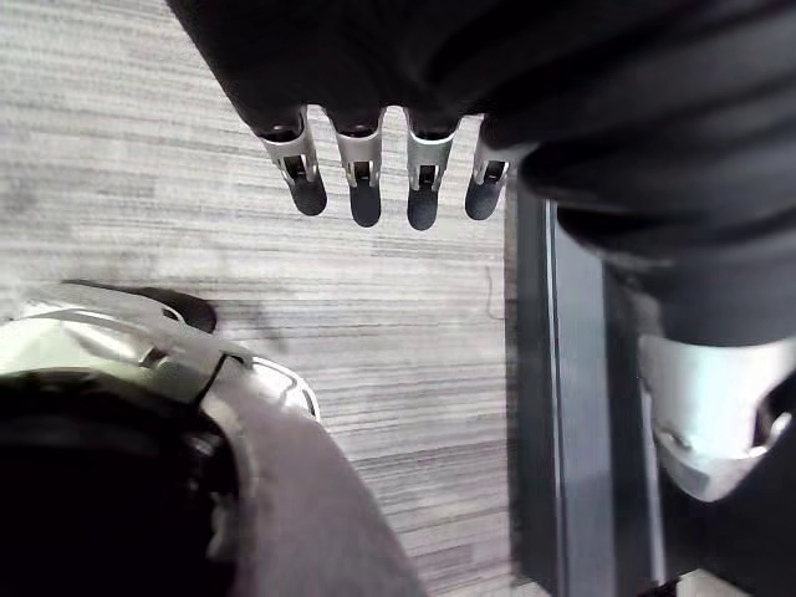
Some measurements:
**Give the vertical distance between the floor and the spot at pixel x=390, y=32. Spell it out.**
fifty-five centimetres

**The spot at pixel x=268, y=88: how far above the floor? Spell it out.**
fifty-three centimetres

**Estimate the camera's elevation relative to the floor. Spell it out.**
sixty-one centimetres

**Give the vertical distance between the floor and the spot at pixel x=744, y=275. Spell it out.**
fifty-seven centimetres

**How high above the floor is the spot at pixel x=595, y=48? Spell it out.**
fifty-seven centimetres

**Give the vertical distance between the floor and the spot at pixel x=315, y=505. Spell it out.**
forty-nine centimetres

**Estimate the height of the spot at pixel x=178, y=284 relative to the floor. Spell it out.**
zero centimetres

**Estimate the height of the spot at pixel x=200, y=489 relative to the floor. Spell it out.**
forty centimetres

